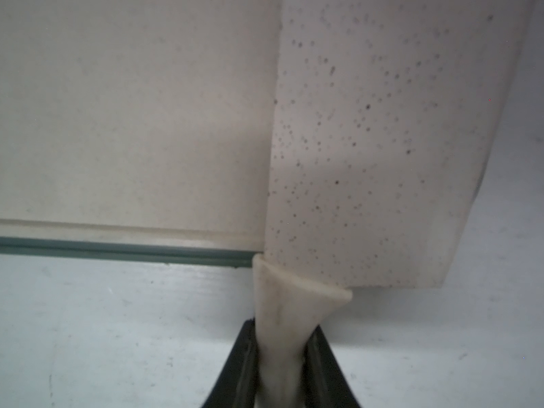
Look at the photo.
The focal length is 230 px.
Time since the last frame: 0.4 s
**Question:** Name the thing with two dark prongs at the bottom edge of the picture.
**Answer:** The gripper's fingers.

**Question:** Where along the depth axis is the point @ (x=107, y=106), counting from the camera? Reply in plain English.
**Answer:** Maybe 7.5 centimeters.

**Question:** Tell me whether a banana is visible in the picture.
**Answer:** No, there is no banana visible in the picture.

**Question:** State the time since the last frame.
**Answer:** The time since the last frame is 0.4 s.

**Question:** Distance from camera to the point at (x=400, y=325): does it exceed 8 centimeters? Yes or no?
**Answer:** yes

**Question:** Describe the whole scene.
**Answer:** A dark gripper holds a pale, cream-coloured piece with a flared end over a white surface. Beyond it are a flat panel covered in dark speckles and, to its left, a plain beige panel with a green strip along its lower edge. The view is slightly blurry and dimly lit.

